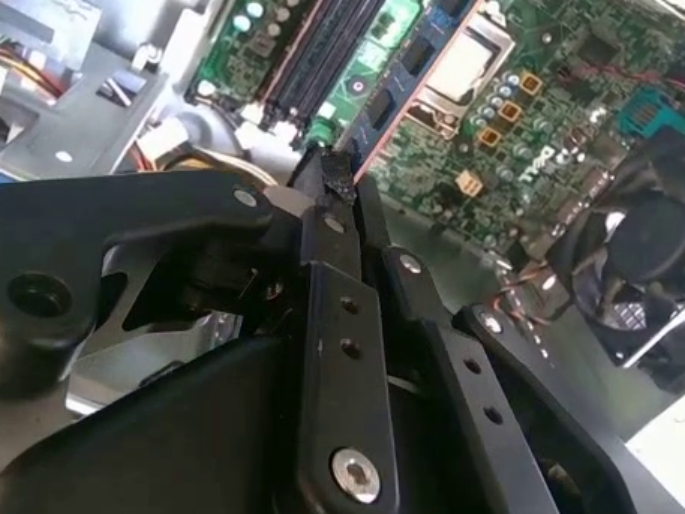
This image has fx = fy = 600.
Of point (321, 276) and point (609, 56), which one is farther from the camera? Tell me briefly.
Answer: Point (609, 56).
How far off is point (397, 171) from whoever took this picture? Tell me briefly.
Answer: 0.361 m from the camera.
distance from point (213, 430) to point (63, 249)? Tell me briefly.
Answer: 0.031 m or so.
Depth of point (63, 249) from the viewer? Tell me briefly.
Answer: Depth: 0.076 m.
